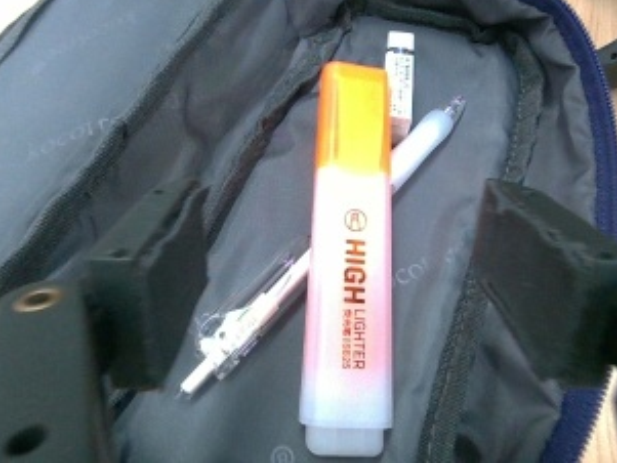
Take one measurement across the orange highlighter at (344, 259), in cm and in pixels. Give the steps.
Real span ≈ 2.3 cm
Edges: (312, 259), (390, 259)
Span in the image = 390 − 312 = 78 px
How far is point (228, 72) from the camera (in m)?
0.170
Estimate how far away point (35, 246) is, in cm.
12.3
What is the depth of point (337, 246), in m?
0.134
